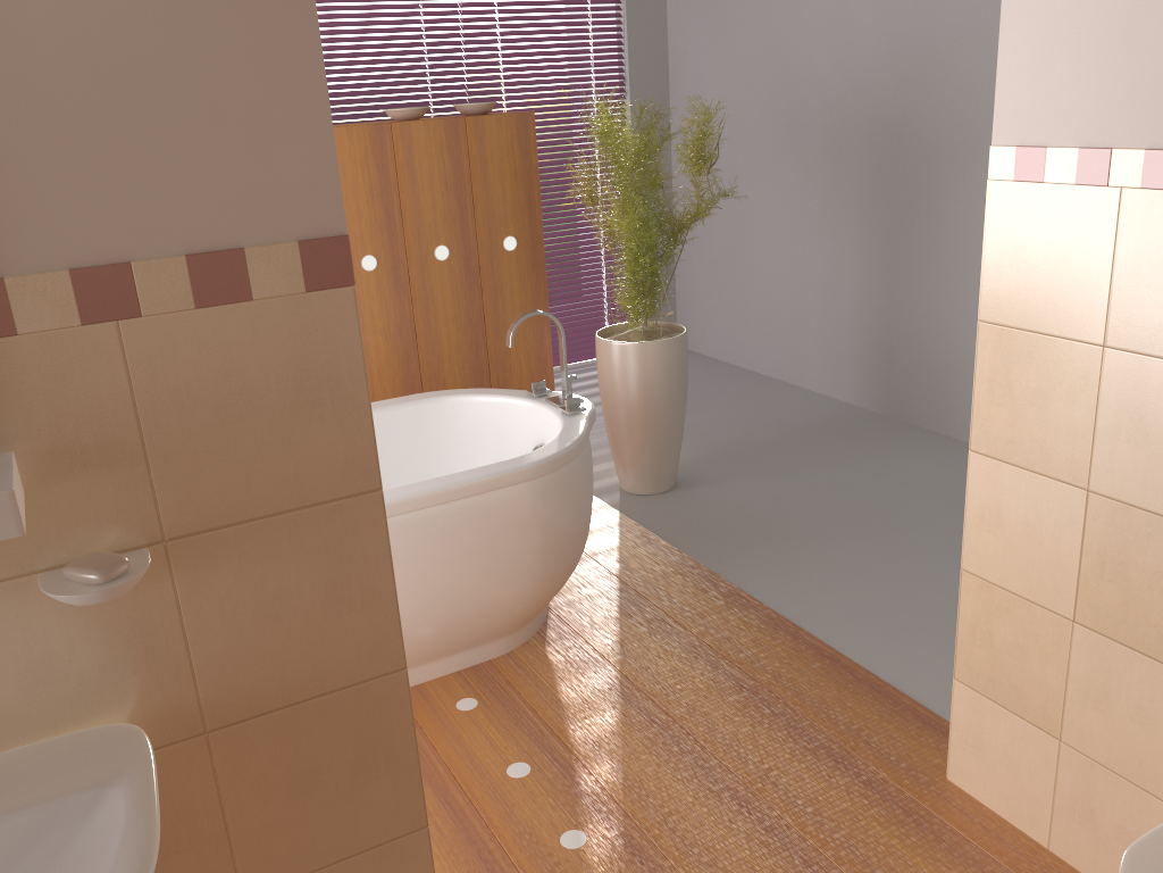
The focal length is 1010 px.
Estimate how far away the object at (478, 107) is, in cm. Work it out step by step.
Endpoints: (454, 106), (496, 104)
Actual size ≈ 16.0 cm
Size in pixels = sqrt((496 - 454)^2 + (106 - 104)^2) = 42 px
Depth = focal length * actual size / size in pixels = 1010 * 16.0 / 42 = 384.8 cm
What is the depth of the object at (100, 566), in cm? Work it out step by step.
Endpoints: (63, 574), (129, 562)
Actual size ≈ 7.4 cm
Size in pixels = sqrt((129 - 63)^2 + (574 - 562)^2) = 67 px
Depth = focal length * actual size / size in pixels = 1010 * 7.4 / 67 = 111.6 cm
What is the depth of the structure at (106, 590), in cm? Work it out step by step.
Endpoints: (38, 585), (149, 563)
Actual size ≈ 12.6 cm
Size in pixels = sqrt((149 - 38)^2 + (585 - 563)^2) = 113 px
Depth = focal length * actual size / size in pixels = 1010 * 12.6 / 113 = 112.6 cm
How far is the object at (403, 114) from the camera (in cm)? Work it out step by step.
Endpoints: (385, 113), (428, 109)
Actual size ≈ 16.0 cm
Size in pixels = sqrt((428 - 385)^2 + (113 - 109)^2) = 43 px
Depth = focal length * actual size / size in pixels = 1010 * 16.0 / 43 = 375.8 cm
